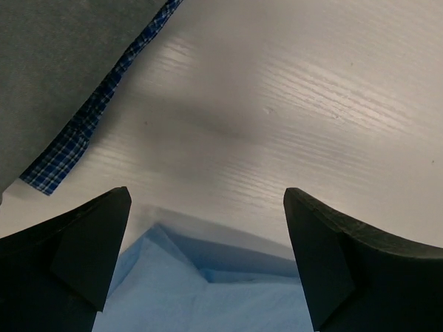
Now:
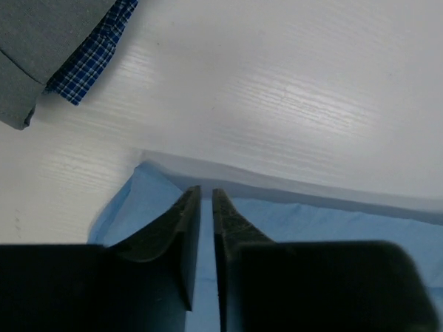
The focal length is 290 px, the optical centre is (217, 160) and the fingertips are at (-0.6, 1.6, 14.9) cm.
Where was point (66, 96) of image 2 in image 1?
[36, 187]
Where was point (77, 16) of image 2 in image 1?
[26, 133]
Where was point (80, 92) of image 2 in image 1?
[51, 185]
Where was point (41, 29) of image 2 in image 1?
out of view
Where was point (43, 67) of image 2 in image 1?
out of view
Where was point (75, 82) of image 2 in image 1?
[43, 176]
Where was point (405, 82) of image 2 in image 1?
out of view
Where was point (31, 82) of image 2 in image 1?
out of view
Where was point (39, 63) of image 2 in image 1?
out of view
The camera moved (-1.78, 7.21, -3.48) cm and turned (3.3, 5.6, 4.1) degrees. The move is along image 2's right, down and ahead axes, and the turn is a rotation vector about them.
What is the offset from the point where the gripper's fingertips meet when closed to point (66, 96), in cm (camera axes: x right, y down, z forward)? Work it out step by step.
In image 1: (36, 187)
Lens distortion: small
With the camera's turn undone = (36, 187) rotated by (-3.3, -5.6, -4.1) degrees = (-5, 221)
Disparity in y = 221 - 96 = 125 px
Pixels from centre = 221 - 160 = 61 px
Depth = (focal length * move down - pixels from centre * move ahead) / disparity = (290 * 7.21 - 61 * (-3.48)) / 125 = (2090.9 - (-212.28)) / 125 = 2303.18 / 125 = 18.4 cm
Right of the camera = (x - centre x) * depth / focal length = (66 - 217) * 18.4 / 290 = -9.6 cm
Down from the camera = (y - centre y) * depth / focal length = (96 - 160) * 18.4 / 290 = -4.1 cm
Offset = (right, down, depth) - fingertips = (-9.6, -4.1, 18.4) - (-0.6, 1.6, 14.9) = (-9.0, -5.7, 3.5) cm
Is that point where the fingertips would close? no
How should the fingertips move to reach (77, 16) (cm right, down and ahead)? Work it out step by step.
In image 1: (26, 133)
Lens distortion: small
With the camera's turn undone = (26, 133) rotated by (-3.3, -5.6, -4.1) degrees = (-18, 164)
Disparity in y = 164 - 16 = 148 px
Pixels from centre = 164 - 160 = 4 px
Depth = (focal length * move down - pixels from centre * move ahead) / disparity = (290 * 7.21 - 4 * (-3.48)) / 148 = (2090.9 - (-13.92)) / 148 = 2104.82 / 148 = 14.2 cm
Right of the camera ~ -6.9 cm
Down from the camera ~ -7.2 cm
Offset = (right, down, depth) - fingertips = (-6.9, -7.2, 14.2) - (-0.6, 1.6, 14.9) = (-6.3, -8.8, -0.7) cm
Is that point where the fingertips would close? no
